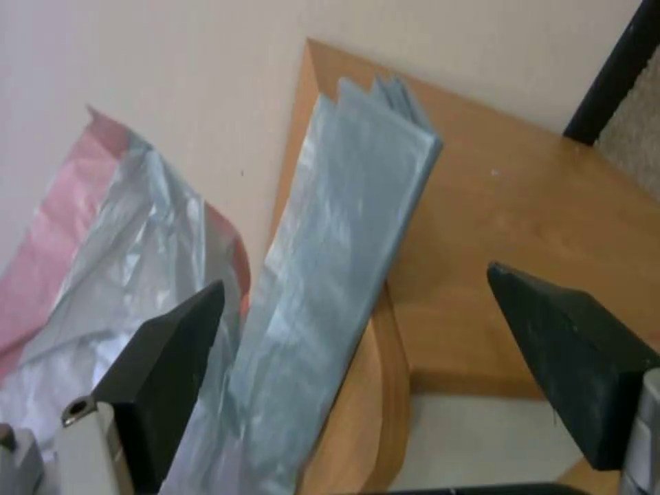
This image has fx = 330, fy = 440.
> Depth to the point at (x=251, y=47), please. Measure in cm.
It's 36.5 cm away.
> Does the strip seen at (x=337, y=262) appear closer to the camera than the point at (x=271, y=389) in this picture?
Yes.
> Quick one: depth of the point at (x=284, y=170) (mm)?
The point at (x=284, y=170) sits about 418 mm away.
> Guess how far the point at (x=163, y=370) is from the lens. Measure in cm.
It's 8.5 cm away.
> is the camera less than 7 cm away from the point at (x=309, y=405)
No.
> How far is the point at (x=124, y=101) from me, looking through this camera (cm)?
About 37.0 cm.
